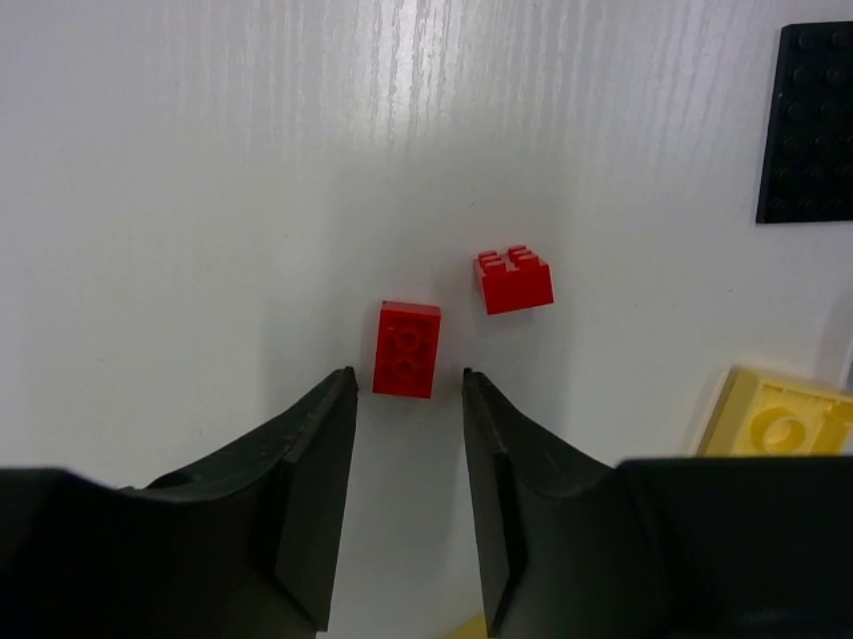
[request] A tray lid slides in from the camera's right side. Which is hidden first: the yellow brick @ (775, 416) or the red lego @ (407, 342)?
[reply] The yellow brick.
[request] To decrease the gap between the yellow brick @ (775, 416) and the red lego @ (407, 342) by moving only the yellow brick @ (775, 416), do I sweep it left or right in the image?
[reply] Left.
